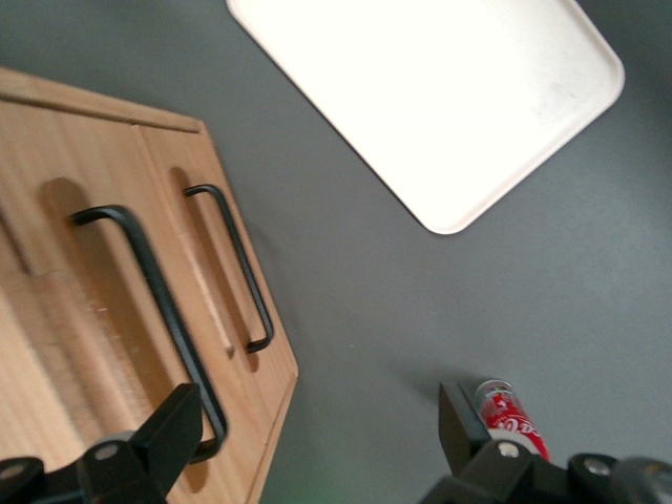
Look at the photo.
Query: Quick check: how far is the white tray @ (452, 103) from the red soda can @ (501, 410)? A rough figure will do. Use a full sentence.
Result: Between the white tray @ (452, 103) and the red soda can @ (501, 410), the distance is 37 centimeters.
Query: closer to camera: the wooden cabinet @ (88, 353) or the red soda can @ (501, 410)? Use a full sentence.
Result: In the depth comparison of the wooden cabinet @ (88, 353) and the red soda can @ (501, 410), the closer one is the wooden cabinet.
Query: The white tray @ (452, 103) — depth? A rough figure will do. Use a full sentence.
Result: In camera coordinates, the white tray @ (452, 103) has a depth of 46 centimeters.
